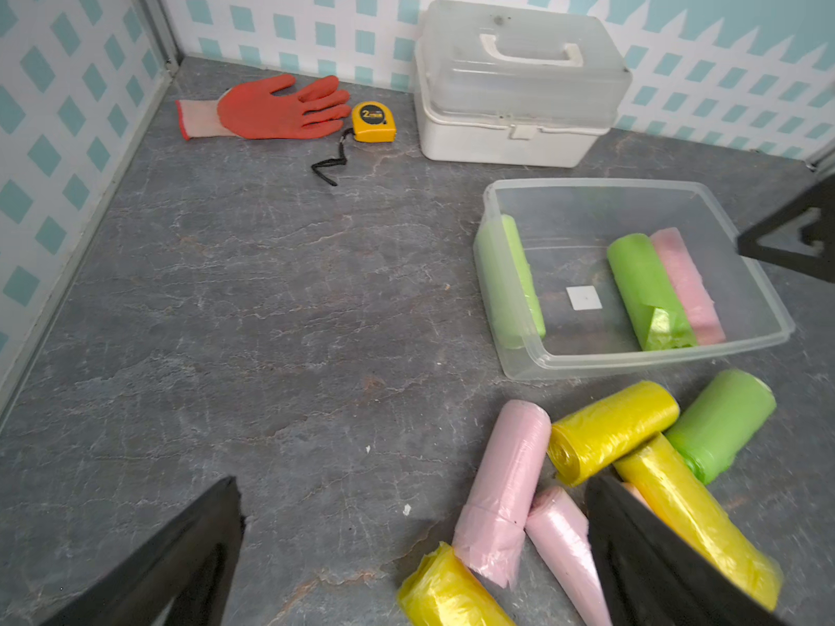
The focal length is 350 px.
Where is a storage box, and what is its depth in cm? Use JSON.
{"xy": [572, 216], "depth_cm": 43.7}
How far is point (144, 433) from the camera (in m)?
0.30
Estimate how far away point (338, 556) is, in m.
0.29
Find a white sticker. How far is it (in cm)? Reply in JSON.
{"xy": [583, 296], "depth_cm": 43.9}
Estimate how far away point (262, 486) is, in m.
0.30
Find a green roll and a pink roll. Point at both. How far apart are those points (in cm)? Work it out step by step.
Green roll: at (732, 407), depth ≈ 36.1 cm
Pink roll: at (489, 538), depth ≈ 26.7 cm
Gap in the image plane ≈ 28.1 cm
Depth gap = 36.1 - 26.7 = 9.4 cm
Total distance = √(gap in the image plane² + depth gap²) = √(28.1² + 9.4²) = 29.6 cm
